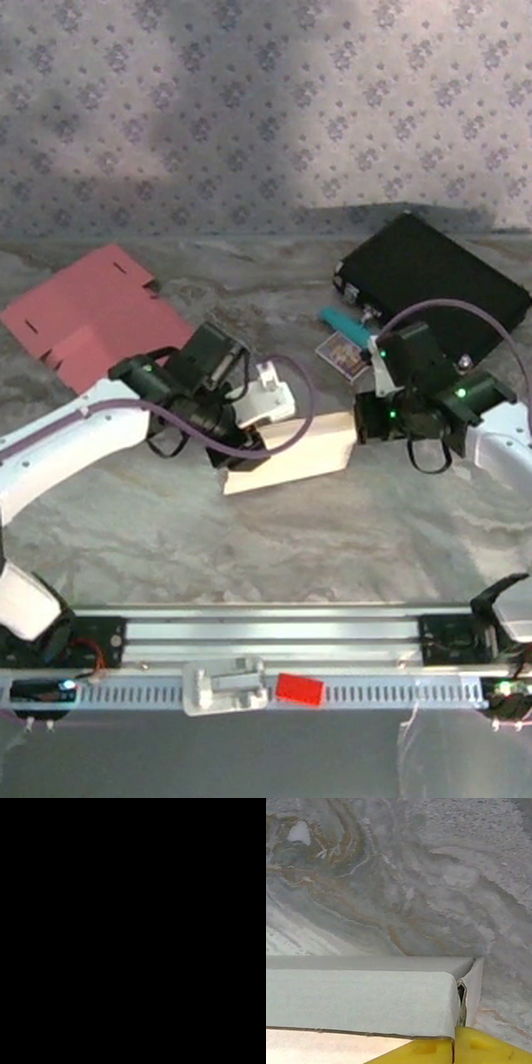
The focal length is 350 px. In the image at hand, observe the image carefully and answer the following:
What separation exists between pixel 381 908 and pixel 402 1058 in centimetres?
18.1

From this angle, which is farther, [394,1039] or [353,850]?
[353,850]

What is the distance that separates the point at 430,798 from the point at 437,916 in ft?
0.275

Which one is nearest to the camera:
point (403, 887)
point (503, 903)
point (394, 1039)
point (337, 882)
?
point (394, 1039)

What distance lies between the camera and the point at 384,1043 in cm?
9.7

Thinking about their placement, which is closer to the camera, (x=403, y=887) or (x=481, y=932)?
(x=481, y=932)

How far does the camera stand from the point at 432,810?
0.781 ft

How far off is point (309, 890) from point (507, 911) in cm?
15.1

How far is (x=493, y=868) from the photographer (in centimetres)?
22.1

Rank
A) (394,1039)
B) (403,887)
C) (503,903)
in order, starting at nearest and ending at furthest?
(394,1039), (503,903), (403,887)

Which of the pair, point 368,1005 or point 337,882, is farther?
point 337,882

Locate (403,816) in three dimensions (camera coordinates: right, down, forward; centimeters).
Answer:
(0.3, -8.3, 24.6)

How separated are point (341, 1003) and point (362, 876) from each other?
16.5cm

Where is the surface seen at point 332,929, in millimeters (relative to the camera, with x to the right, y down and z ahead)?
(-48, -2, 267)

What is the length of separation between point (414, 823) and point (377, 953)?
97mm

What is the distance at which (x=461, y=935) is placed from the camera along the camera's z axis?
22.9cm

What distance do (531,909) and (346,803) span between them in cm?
15.8

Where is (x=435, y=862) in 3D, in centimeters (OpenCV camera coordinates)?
(2.5, -4.7, 23.7)

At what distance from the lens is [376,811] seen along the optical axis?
0.255m

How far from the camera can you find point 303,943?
0.276 m

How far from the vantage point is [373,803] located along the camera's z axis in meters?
0.256

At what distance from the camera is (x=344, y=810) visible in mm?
265

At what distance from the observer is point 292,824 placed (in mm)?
282
